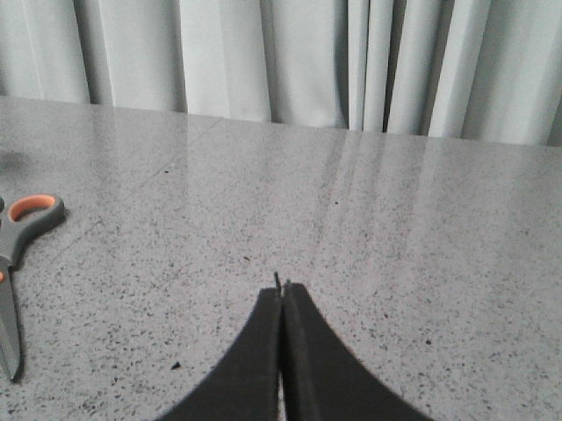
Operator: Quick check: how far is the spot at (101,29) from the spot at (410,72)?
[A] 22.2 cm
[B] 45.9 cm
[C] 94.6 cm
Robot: [B]
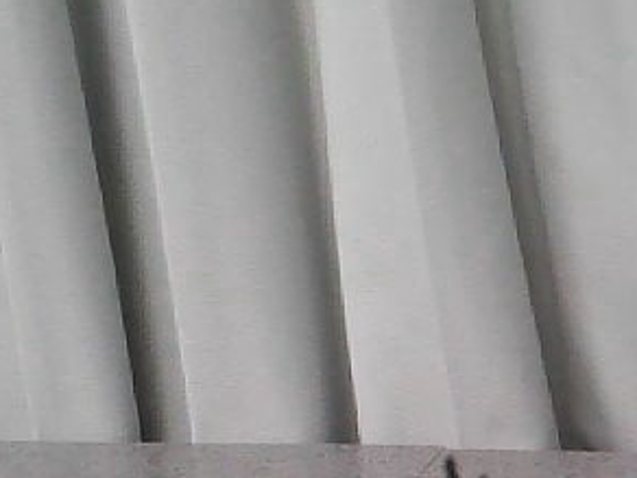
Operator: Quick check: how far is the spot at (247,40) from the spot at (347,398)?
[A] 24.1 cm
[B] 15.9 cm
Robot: [A]
